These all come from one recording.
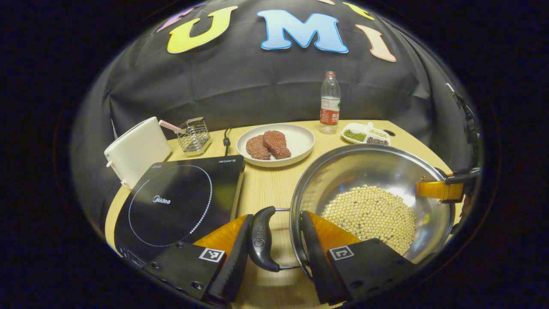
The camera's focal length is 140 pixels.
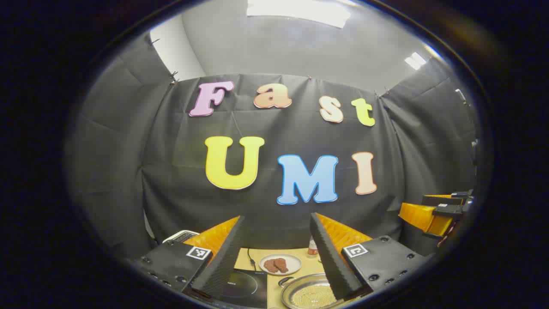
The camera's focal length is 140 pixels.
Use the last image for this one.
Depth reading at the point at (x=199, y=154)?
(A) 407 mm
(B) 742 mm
B

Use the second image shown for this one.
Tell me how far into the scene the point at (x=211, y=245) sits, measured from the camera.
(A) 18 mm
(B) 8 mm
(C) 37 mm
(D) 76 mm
D

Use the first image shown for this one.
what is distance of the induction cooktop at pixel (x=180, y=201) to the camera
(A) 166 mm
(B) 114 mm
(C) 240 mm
A

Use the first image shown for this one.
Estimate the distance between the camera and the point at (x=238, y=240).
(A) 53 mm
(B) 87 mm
B

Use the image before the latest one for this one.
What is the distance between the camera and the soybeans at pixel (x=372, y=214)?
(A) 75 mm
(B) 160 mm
B

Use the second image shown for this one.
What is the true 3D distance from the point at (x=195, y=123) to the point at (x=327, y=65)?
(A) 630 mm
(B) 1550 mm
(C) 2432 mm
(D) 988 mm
C

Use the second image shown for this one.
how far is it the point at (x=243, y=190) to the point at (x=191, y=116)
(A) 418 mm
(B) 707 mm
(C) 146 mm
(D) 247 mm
B

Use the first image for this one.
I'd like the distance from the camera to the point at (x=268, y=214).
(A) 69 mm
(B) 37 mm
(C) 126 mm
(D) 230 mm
C

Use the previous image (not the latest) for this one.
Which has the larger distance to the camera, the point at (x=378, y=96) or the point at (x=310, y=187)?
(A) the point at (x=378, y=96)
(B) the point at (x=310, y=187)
A

